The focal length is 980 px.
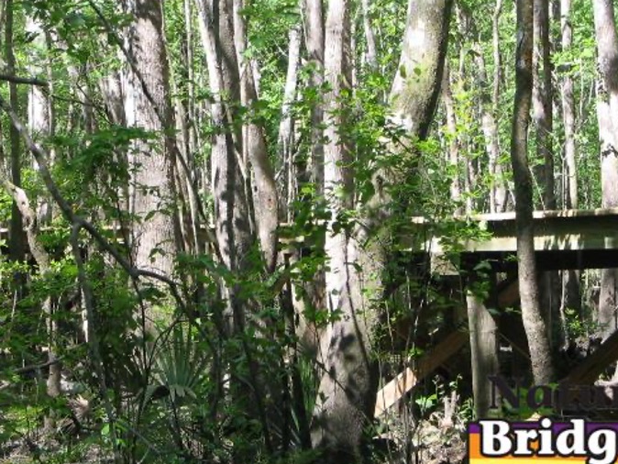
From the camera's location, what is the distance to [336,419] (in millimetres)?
8045

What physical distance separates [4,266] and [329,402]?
347 centimetres

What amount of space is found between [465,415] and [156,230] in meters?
4.04

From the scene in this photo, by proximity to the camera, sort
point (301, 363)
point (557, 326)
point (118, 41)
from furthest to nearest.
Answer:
point (557, 326) → point (301, 363) → point (118, 41)

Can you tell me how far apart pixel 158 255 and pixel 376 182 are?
12.7 feet

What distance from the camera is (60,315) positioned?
22.1 feet

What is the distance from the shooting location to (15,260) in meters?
11.3

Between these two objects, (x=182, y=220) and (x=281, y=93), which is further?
(x=281, y=93)

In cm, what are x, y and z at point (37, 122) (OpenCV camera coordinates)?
(-631, -254, 2270)

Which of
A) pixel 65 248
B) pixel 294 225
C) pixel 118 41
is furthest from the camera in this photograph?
pixel 65 248

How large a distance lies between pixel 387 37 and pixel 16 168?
1791 cm

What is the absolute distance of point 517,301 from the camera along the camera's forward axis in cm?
1204

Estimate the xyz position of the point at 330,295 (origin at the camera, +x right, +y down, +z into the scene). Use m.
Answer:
(0.18, 0.52, 8.08)

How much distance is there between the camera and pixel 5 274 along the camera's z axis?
33.7 ft

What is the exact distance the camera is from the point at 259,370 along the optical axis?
6945mm

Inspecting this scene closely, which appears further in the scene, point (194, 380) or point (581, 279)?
point (581, 279)

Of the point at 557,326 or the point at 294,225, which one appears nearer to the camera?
the point at 294,225

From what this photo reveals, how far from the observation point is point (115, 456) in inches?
217

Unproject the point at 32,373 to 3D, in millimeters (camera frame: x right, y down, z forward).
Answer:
(-3103, 1590, 11007)

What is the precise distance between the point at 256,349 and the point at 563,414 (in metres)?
3.18

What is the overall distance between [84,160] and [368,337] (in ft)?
10.0

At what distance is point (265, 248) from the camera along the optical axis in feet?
34.6
